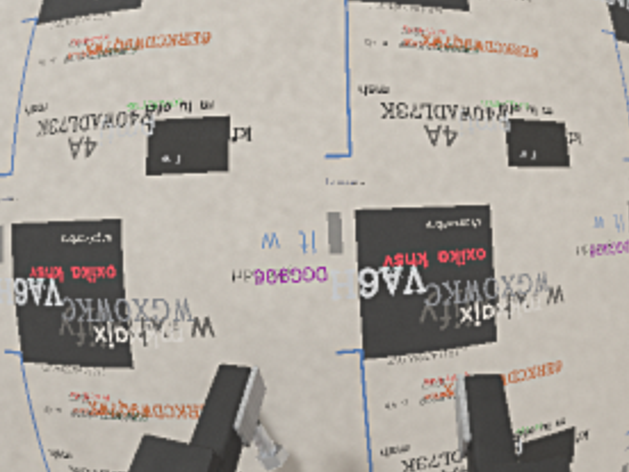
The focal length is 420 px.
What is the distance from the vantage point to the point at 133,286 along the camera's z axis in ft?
0.587

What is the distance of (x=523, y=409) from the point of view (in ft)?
0.611

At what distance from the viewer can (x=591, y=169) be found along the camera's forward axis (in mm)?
191

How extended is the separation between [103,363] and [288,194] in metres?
0.117

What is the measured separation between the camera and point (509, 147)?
0.189 m

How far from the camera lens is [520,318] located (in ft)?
0.614

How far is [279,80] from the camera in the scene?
18.4cm

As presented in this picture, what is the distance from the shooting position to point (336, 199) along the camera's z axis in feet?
0.604

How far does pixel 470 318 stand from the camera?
0.186 meters

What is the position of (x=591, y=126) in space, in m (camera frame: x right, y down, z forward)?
(0.151, -0.060, 0.192)

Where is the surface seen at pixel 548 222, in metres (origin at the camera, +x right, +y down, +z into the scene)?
(0.116, -0.006, 0.189)

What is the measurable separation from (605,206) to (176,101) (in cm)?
22.6

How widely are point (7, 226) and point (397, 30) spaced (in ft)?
0.712

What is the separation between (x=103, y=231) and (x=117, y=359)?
0.057m

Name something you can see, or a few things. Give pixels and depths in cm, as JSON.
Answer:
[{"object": "bolt", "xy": [270, 450], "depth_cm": 17.0}]
